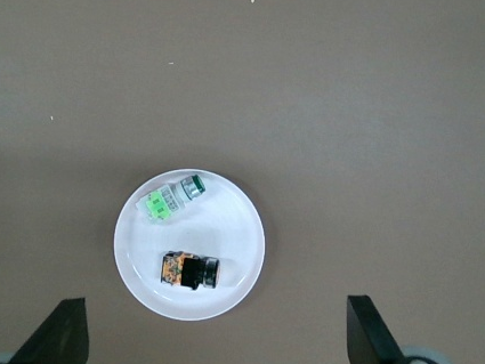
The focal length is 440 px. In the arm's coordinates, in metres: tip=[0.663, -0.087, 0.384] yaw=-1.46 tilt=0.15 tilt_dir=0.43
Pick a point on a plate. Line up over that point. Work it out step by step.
Plate: at (218, 225)
Going straight down, the gripper lands at: (249, 201)
Gap right in the image ≈ -0.040 m
Gap up in the image ≈ -0.031 m
Image right, in the arm's axes = (cos(yaw), sin(yaw)) = (cos(-1.46), sin(-1.46)) = (0.111, -0.994)
Image up, in the arm's axes = (-sin(yaw), cos(yaw)) = (0.994, 0.111)
Move = gap right * image right + gap up * image up = -0.040 * (0.111, -0.994) + (-0.031) * (0.994, 0.111) = (-0.035, 0.036) m
Goal = tip + move = (0.663, -0.087) + (-0.035, 0.036) = (0.628, -0.051) m
Length of the move = sqrt((-0.035)^2 + 0.036^2) = 0.050 m
Lined up before the move (within 0.02 m)? 0.050 >= 0.02, so no
